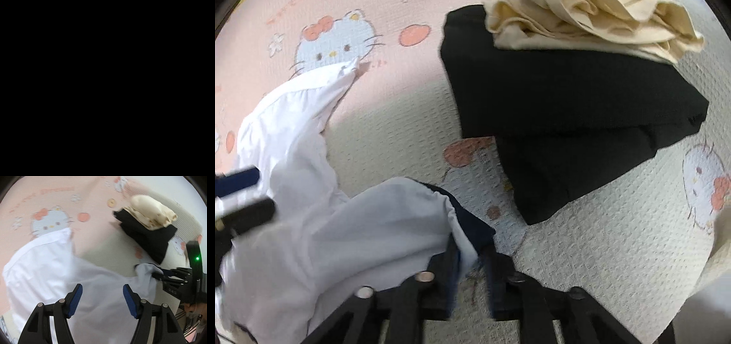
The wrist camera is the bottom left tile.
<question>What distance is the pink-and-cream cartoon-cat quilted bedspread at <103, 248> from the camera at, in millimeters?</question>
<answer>253 mm</answer>
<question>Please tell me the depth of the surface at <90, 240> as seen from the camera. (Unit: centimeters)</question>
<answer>27.5 cm</answer>
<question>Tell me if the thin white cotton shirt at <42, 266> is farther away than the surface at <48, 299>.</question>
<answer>Yep</answer>
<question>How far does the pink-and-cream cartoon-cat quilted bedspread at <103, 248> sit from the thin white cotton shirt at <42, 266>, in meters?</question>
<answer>0.201 m</answer>
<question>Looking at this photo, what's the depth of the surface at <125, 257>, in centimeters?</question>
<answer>23.4 cm</answer>
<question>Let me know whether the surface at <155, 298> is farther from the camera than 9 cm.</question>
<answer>Yep</answer>
